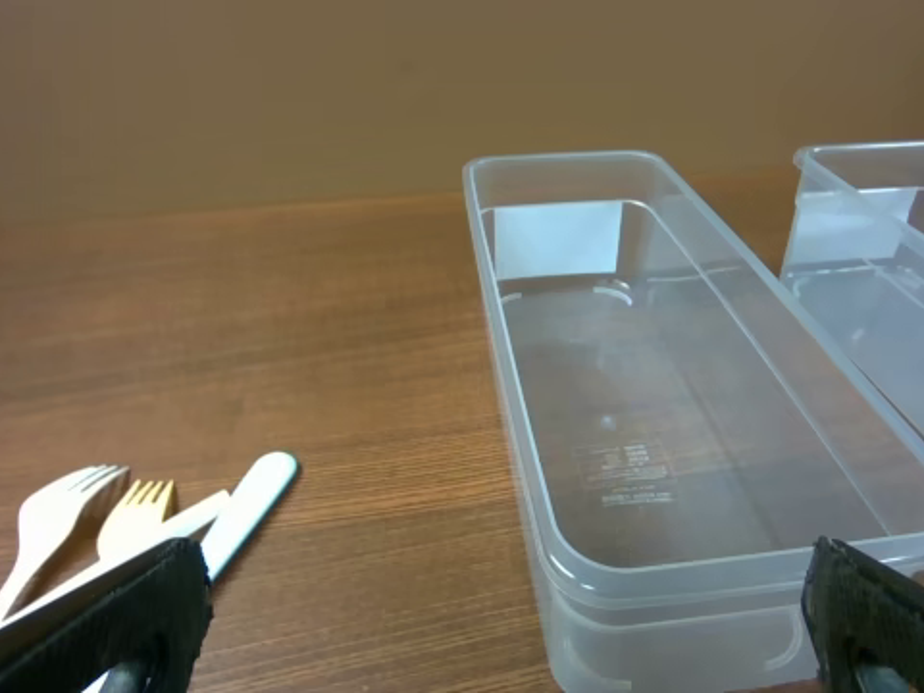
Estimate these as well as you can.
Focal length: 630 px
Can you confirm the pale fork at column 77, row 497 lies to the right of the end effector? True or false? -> False.
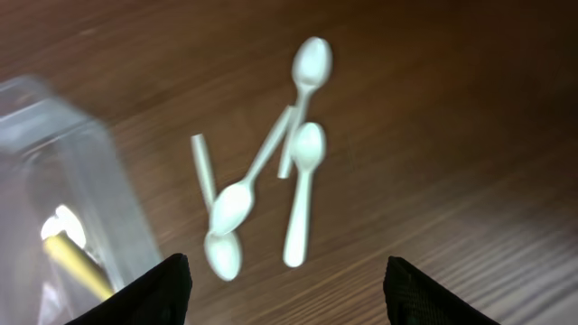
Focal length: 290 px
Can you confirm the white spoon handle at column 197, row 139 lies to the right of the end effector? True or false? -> False.
